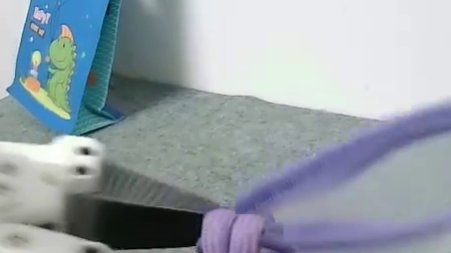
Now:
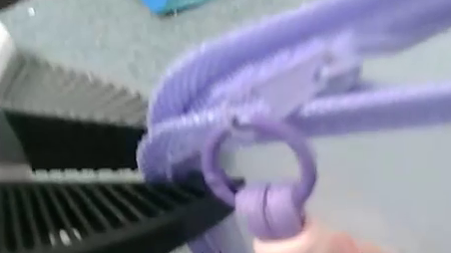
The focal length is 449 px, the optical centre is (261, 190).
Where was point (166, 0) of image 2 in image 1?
[72, 127]
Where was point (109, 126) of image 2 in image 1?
moved
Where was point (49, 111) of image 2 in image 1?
moved
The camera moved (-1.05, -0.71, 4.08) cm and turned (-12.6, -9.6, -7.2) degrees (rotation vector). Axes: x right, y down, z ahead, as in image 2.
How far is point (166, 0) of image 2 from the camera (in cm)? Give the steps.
Same point in image 1: (72, 127)
Lens distortion: small
Without the rotation = (72, 127) rotated by (12.6, 9.6, 7.2) degrees = (162, 9)
Parallax in y = 9 - 0 = 9 px, too small to triangulate
Estimated depth ~ 52.2 cm
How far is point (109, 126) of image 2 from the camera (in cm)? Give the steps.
Same point in image 1: it moved, so can't triangulate
Estimated depth ~ 11.0 cm
